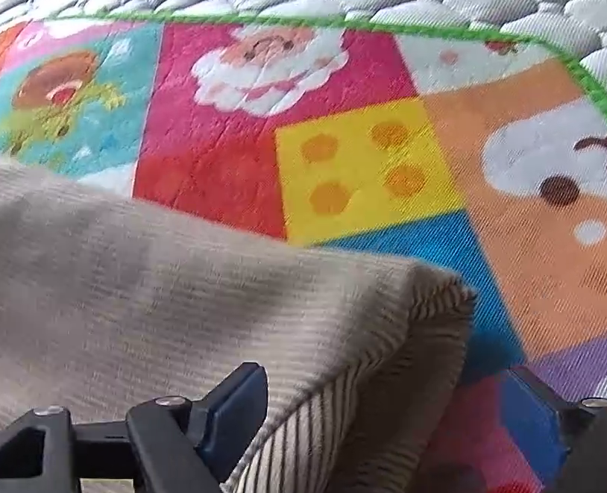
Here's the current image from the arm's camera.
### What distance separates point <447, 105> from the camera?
34.6 cm

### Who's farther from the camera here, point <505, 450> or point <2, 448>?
point <505, 450>

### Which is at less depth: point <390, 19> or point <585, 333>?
point <585, 333>

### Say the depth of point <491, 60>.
36.0 cm

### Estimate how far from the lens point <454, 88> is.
35.3 cm

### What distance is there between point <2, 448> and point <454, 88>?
34.3 cm

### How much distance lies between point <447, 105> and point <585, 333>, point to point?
18.6 cm

